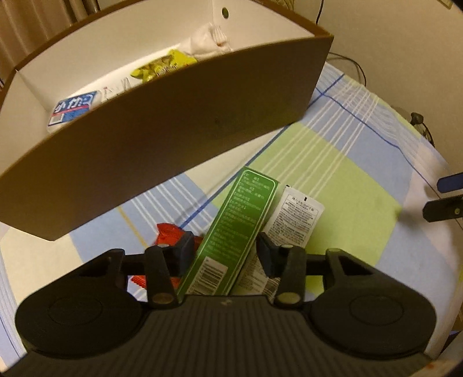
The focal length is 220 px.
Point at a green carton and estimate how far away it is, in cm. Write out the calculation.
Pixel: (231, 232)
Opposite edges: (209, 228), (249, 249)
Apparent size = √((249 − 209)² + (249 − 228)²) = 45 px
Real size ≈ 3.0 cm
Distance = focal length × real size / apparent size = 220 × 3.0 / 45 = 14.7 cm
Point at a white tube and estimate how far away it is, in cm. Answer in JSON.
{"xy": [292, 223], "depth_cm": 18.8}
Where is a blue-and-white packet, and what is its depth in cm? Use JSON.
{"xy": [74, 109], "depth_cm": 21.8}
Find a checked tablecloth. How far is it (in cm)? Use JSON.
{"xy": [333, 174], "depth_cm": 21.6}
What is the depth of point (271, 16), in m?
0.186
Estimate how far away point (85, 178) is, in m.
0.141
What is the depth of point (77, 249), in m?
0.181
